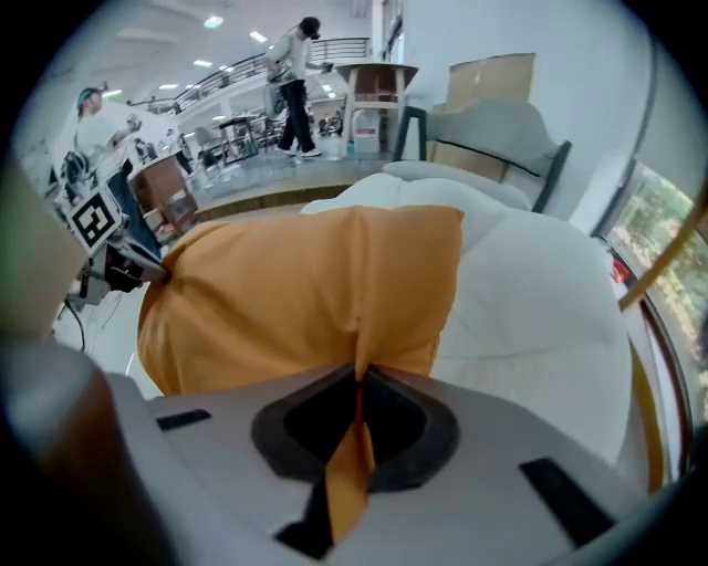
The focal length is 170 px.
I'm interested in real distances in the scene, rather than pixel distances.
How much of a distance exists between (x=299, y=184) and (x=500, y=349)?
53.92 inches

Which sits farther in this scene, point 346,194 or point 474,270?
point 346,194

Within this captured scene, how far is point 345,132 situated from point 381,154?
1.538 feet

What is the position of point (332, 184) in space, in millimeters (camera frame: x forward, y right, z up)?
(1033, -180, 672)

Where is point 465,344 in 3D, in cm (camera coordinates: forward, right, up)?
(22.7, 16.7, -9.7)

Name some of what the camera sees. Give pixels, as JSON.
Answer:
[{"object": "grey chair", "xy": [498, 132]}, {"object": "cushion", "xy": [288, 297]}]

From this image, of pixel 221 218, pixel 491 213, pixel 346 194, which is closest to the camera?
pixel 491 213

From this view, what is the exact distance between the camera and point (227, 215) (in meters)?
1.067

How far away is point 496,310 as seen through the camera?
0.667 ft

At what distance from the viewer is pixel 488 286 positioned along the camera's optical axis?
223 mm

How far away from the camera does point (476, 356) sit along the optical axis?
205 millimetres

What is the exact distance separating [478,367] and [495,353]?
1.24 inches

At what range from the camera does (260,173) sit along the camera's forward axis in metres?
1.178

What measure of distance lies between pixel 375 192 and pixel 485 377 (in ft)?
1.518

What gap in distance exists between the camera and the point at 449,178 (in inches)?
13.77

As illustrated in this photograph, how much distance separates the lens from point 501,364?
17.2cm

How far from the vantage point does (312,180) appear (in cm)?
111.7

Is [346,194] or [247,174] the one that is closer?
[346,194]
